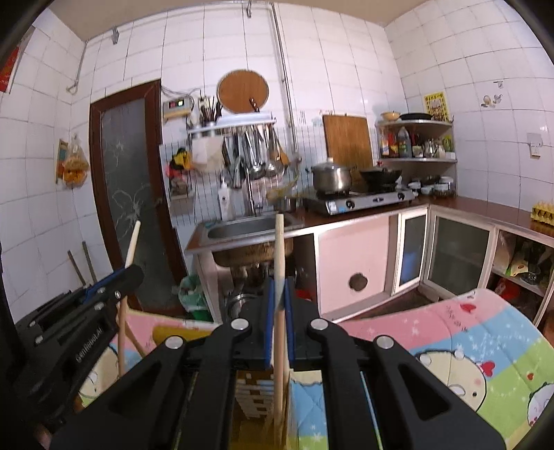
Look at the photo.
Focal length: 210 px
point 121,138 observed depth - 1.14 m
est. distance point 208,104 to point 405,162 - 1.71 m
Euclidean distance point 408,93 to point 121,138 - 2.61 m
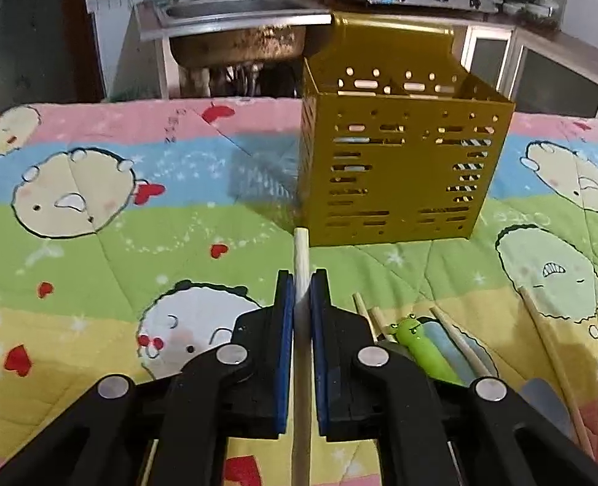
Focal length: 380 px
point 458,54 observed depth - 1.29 m
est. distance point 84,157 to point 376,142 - 0.31 m
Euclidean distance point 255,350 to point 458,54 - 1.57 m
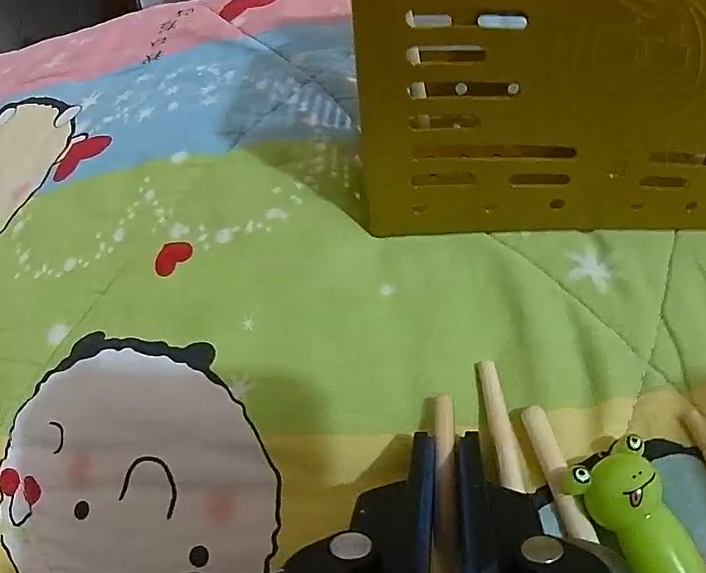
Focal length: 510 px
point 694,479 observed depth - 0.10 m
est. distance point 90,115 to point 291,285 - 0.18 m
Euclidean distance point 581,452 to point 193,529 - 0.10 m
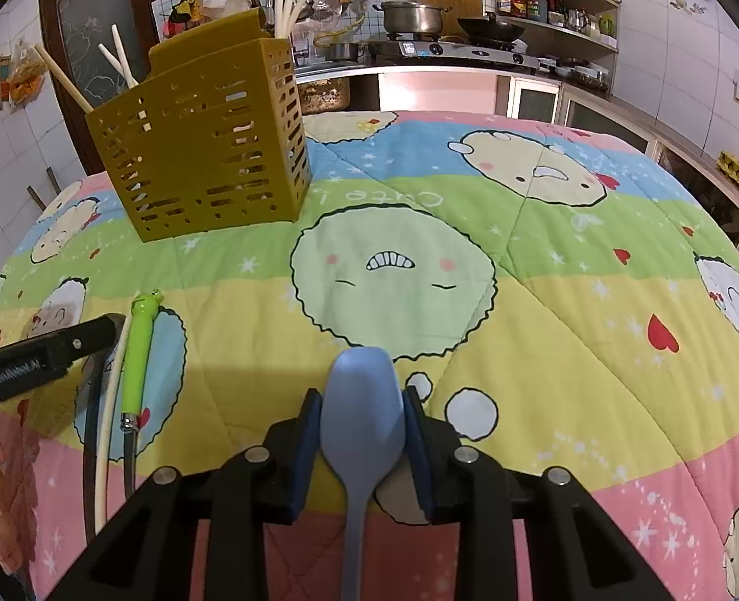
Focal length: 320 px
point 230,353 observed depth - 0.14 m
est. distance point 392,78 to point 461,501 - 1.18 m
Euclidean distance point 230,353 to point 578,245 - 0.21 m
